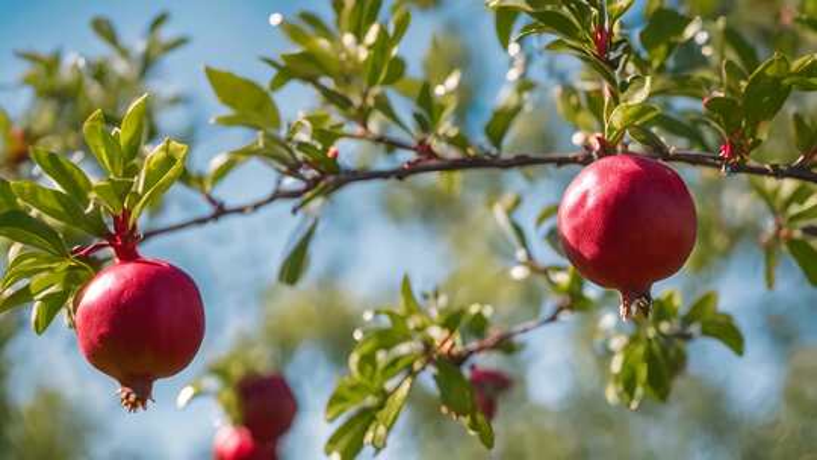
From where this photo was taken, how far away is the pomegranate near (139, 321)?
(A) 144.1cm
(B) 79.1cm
B
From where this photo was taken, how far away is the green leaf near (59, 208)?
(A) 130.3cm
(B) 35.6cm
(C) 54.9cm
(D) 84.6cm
D
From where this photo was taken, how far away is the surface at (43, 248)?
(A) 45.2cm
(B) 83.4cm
B
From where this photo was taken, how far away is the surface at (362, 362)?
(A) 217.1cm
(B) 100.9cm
B
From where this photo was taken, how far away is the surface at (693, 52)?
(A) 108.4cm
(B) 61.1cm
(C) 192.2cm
A
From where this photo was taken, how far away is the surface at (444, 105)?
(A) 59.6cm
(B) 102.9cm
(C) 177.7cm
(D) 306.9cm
B
